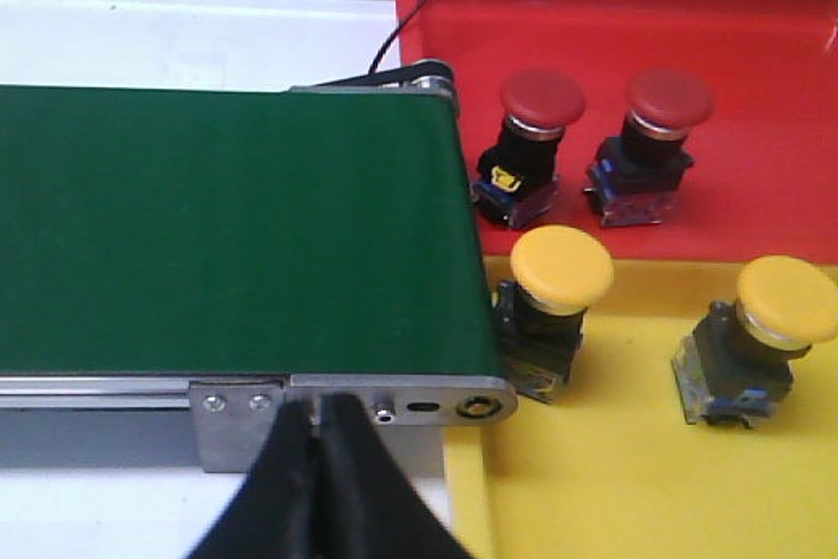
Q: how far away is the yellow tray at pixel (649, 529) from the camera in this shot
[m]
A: around 0.310 m
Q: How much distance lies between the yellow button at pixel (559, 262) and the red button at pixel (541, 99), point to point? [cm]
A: around 9.2 cm
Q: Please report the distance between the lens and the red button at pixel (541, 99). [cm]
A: around 35.4 cm
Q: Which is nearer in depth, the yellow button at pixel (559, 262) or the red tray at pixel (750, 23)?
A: the yellow button
